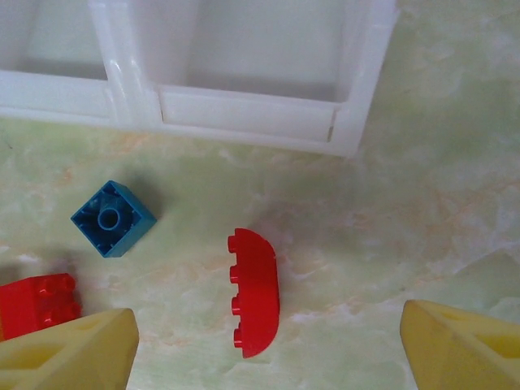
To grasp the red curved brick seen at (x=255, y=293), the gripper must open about 2.1 cm.
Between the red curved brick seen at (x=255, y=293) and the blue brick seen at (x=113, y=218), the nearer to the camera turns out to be the red curved brick.
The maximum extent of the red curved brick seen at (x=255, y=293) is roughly 6.0 cm.
